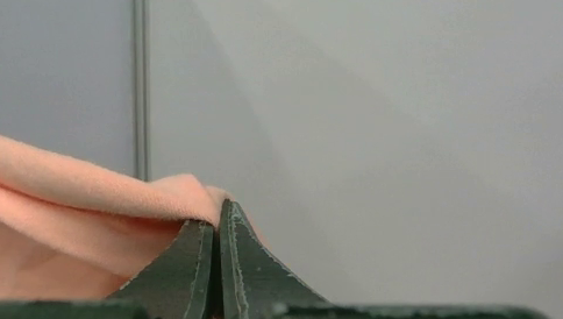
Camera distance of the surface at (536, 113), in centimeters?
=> 71.1
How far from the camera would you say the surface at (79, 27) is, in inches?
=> 38.2
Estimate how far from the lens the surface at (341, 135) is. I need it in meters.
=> 0.871
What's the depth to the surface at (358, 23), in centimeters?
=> 82.2
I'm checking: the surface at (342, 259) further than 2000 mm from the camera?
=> no
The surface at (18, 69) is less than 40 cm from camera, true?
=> no
